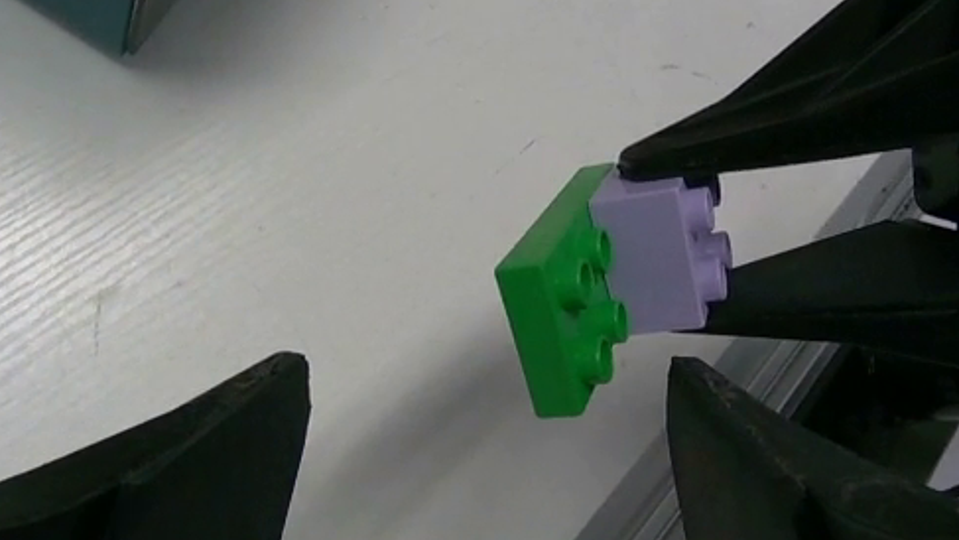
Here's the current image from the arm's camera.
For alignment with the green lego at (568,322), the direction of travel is right.
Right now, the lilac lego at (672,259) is 0.046 m from the gripper tips.
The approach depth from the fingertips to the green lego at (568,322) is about 0.005 m.
